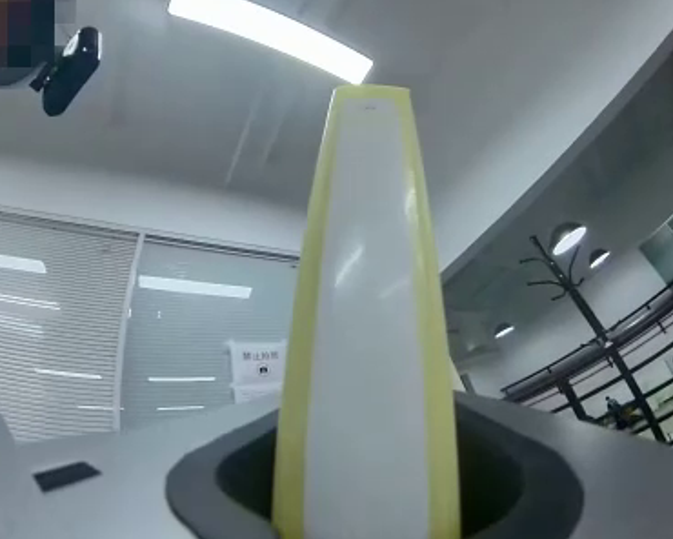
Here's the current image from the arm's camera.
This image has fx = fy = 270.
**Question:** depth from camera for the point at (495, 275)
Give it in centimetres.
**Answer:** 376.4 cm

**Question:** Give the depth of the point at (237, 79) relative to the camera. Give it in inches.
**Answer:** 74.2 in

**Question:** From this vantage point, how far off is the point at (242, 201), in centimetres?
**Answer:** 219.9 cm

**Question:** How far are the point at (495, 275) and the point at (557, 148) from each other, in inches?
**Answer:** 104.6 in

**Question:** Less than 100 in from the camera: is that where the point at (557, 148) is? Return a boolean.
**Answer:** True

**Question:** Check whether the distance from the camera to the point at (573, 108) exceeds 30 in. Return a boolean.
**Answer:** True

